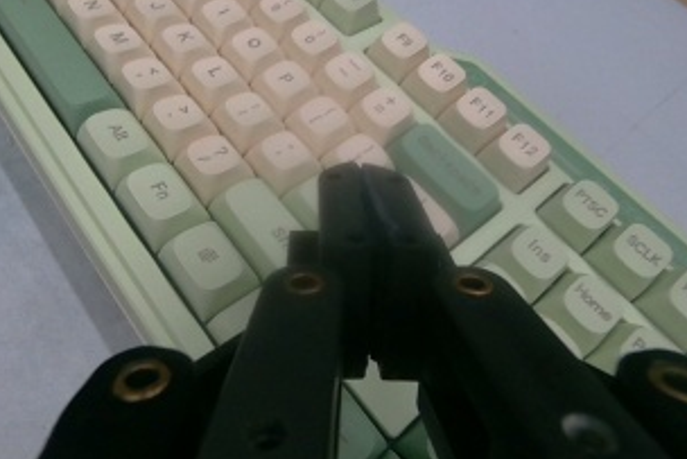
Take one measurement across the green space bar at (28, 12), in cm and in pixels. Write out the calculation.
Physical size ≈ 1.8 cm
Opposite edges: (2, 31), (46, 0)
Apparent size = sqrt((46 - 2)^2 + (31 - 0)^2) = 54 px
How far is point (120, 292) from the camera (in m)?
0.127
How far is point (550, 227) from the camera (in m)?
0.153
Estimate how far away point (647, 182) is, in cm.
22.1
